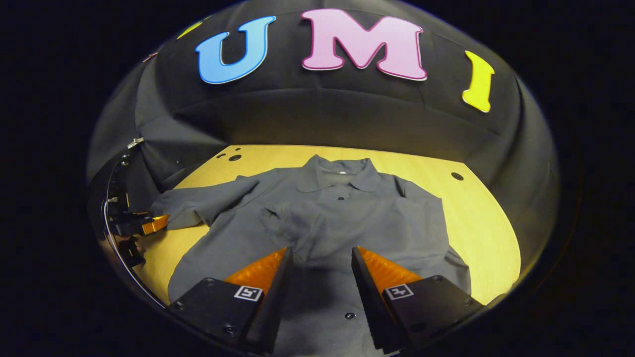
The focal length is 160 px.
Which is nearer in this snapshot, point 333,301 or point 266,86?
point 333,301

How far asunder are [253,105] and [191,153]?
0.409 m

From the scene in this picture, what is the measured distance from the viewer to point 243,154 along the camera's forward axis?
1.901 ft

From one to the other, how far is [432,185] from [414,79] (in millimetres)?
370

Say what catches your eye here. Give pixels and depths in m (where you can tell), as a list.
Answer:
- grey button-up shirt (342, 217): 0.297 m
- chest (283, 225): 0.279 m
- wooden table (476, 217)

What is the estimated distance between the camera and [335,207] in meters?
0.326

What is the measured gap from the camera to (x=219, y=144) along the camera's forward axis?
2.015 feet

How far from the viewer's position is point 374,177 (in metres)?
0.415

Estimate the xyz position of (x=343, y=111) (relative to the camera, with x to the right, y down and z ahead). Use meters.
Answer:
(0.078, -0.257, 0.458)

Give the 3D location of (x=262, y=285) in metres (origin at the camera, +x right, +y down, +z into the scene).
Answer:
(-0.036, 0.074, 0.076)

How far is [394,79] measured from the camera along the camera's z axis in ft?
1.069

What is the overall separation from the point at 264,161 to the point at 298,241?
0.371m

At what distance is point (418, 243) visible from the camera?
21.6 cm

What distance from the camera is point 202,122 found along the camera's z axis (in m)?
0.510

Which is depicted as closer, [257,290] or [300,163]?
[257,290]

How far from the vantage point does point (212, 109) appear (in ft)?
1.506

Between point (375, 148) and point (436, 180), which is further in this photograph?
point (375, 148)

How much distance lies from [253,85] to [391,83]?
42.5 centimetres
